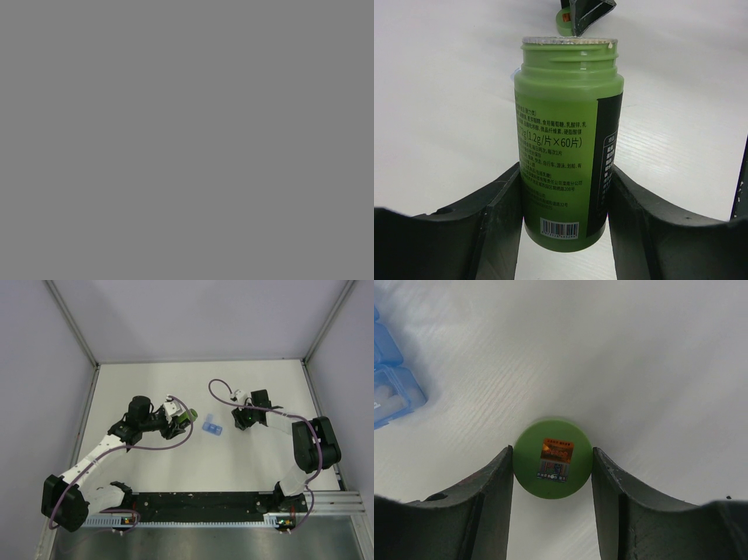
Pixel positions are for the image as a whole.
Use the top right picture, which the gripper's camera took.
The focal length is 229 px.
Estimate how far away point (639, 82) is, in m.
0.355
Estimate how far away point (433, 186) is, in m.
0.323
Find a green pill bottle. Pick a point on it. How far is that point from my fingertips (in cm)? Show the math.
Where the fingertips would meet: at (565, 169), depth ≈ 14.9 cm
Green pill bottle: at (566, 145), depth ≈ 9.2 cm
Forward = object depth − fingertip depth = 9.2 − 14.9 = -5.7 cm
Right of the fingertips ≈ 0.0 cm
Down from the fingertips ≈ -1.7 cm
Straight-line distance = √(forward² + right² + down²) = √((-5.7)² + 0.0² + (-1.7)²) = 5.9 cm
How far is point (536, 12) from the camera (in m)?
0.398
